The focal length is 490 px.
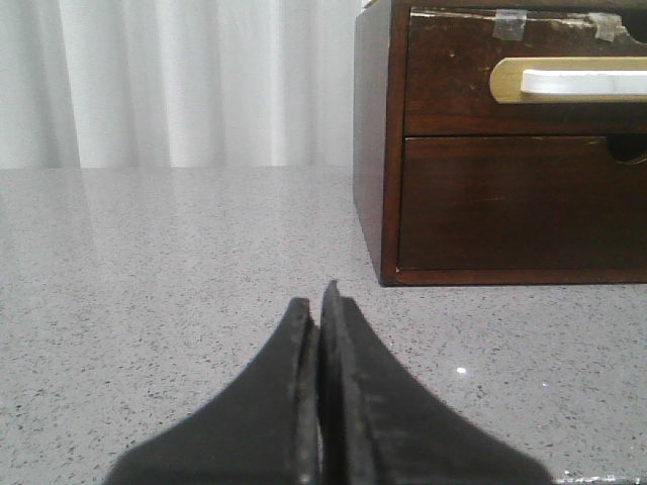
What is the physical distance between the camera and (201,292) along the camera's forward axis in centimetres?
37.6

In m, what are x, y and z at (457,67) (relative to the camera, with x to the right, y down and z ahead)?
(0.088, -0.101, 0.329)

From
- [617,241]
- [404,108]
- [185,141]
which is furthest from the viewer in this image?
[185,141]

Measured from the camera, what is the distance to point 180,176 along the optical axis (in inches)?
29.55

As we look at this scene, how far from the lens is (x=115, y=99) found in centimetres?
75.9

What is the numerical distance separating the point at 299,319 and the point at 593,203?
323 millimetres

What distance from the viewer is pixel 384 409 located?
7.1 centimetres

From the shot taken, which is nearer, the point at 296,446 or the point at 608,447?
the point at 296,446

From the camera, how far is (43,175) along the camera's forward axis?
0.763 metres

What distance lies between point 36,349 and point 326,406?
10.91 inches

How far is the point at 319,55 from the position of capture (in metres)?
0.744

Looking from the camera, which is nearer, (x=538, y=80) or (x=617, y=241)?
(x=538, y=80)

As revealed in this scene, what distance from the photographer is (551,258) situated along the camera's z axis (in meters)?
0.375

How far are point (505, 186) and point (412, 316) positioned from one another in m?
0.115

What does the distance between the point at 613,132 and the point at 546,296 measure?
12.4 centimetres

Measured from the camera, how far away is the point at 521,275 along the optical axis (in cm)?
37.9

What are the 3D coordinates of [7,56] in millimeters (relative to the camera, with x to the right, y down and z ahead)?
(-467, -242, 736)
